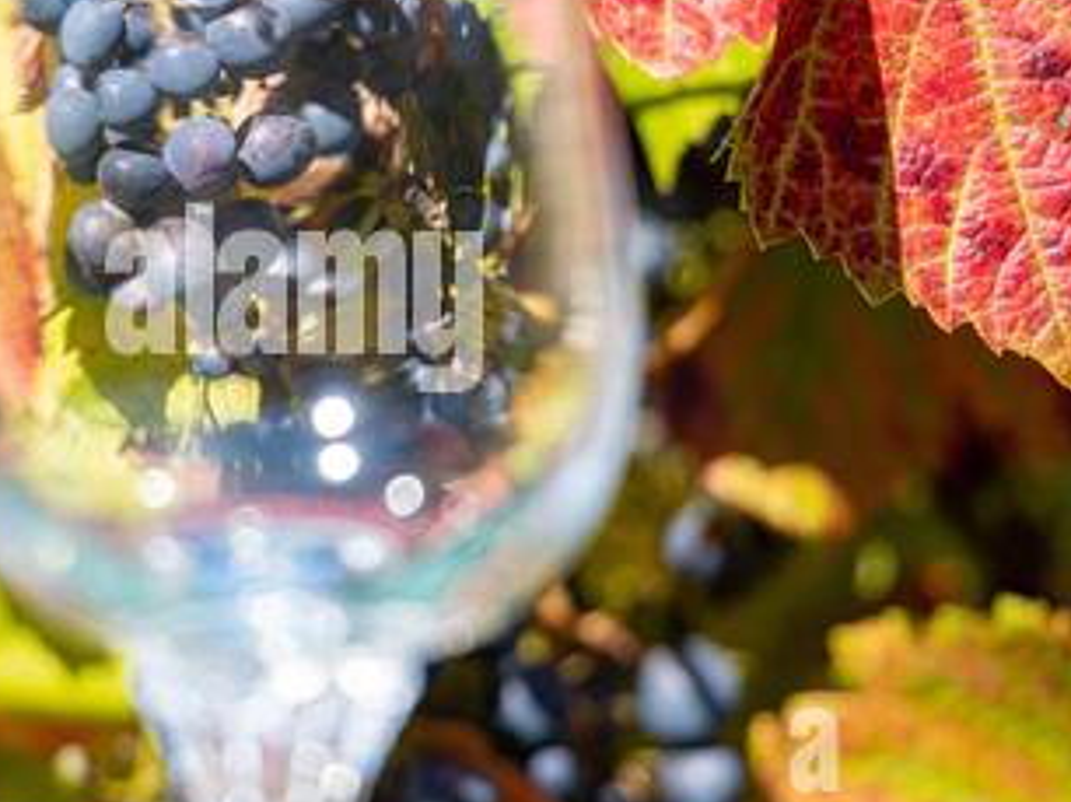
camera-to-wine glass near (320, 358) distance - 41.7 cm
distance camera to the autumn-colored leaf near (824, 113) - 47.1 cm
